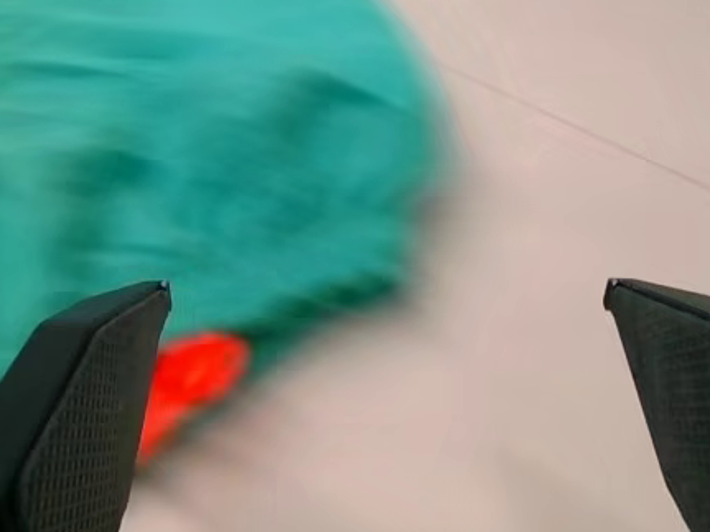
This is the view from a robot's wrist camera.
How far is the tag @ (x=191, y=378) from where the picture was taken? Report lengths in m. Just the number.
0.184

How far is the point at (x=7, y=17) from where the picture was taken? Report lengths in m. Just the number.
0.308

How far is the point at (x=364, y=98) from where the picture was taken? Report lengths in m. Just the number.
0.258

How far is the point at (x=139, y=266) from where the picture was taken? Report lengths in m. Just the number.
0.209

